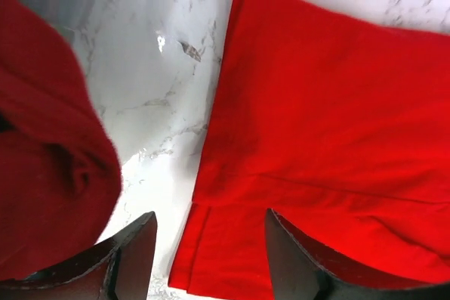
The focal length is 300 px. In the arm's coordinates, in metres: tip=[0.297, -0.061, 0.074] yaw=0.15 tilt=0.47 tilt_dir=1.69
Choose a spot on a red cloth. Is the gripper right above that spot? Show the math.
Red cloth: pixel (44, 180)
Spot straight below the gripper: (209, 173)
Gap right in the image: about -0.056 m
Gap up in the image: about 0.038 m (measured in the arm's xy plane; from this camera angle, the point appears below the landing spot)
Image right, in the arm's axes = (cos(yaw), sin(yaw)) = (cos(0.15), sin(0.15)) = (0.989, 0.149)
Image up, in the arm's axes = (-sin(yaw), cos(yaw)) = (-0.149, 0.989)
Move = gap right * image right + gap up * image up = -0.056 * (0.989, 0.149) + 0.038 * (-0.149, 0.989) = (-0.061, 0.029) m
Target = tip + move = (0.297, -0.061) + (-0.061, 0.029) = (0.236, -0.032) m
Distance to move = sqrt((-0.061)^2 + 0.029^2) = 0.068 m
Lined up (within 0.02 m)? 0.068 >= 0.02, so no
